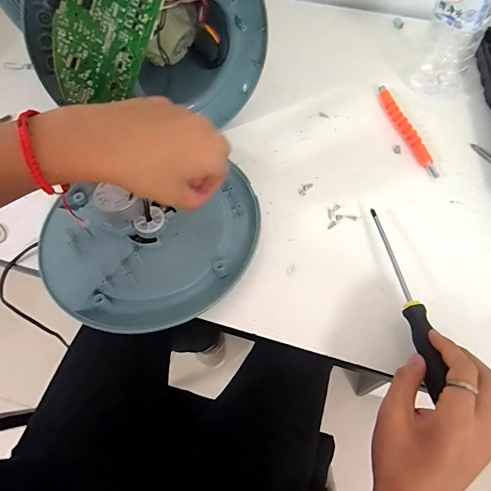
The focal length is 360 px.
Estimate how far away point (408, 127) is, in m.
0.492
